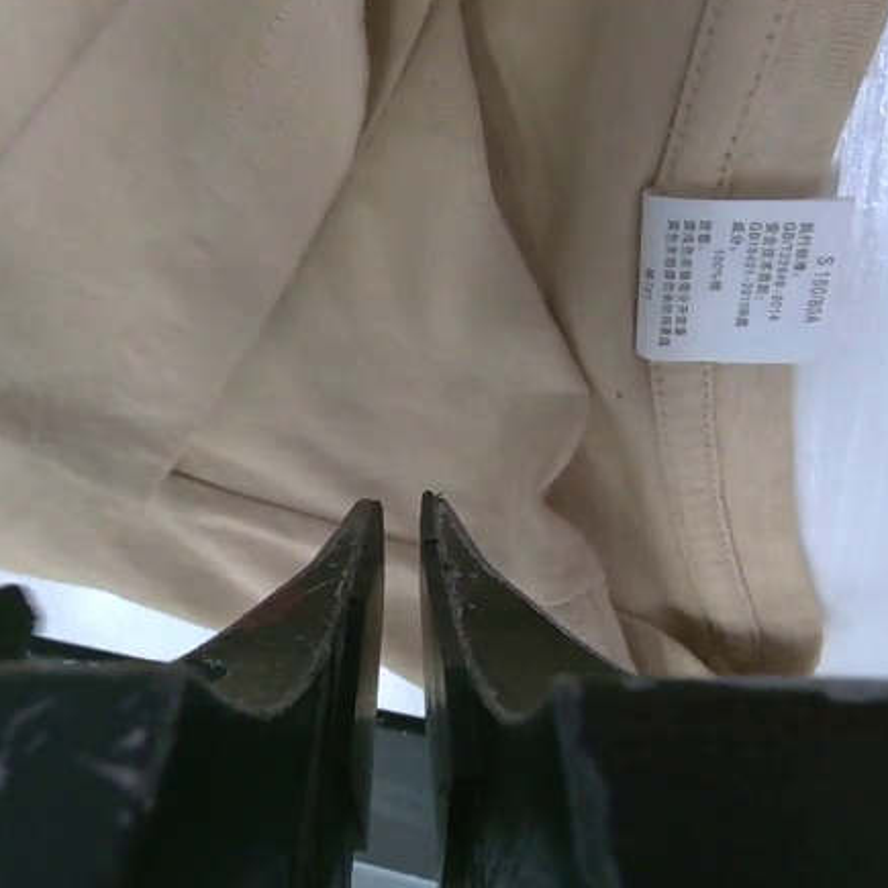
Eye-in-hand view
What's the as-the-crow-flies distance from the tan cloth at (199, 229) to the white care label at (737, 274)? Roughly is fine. 10 centimetres.
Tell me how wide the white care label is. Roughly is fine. 3 centimetres.
